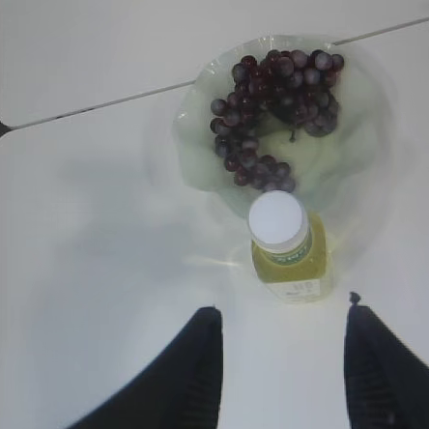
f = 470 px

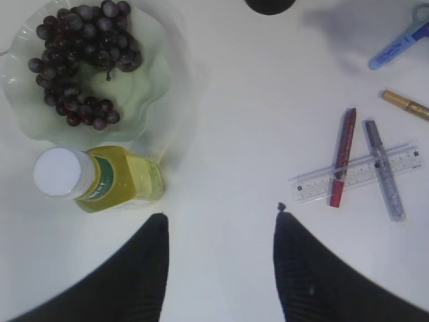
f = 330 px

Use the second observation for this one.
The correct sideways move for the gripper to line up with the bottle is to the left.
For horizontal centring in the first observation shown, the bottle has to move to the left.
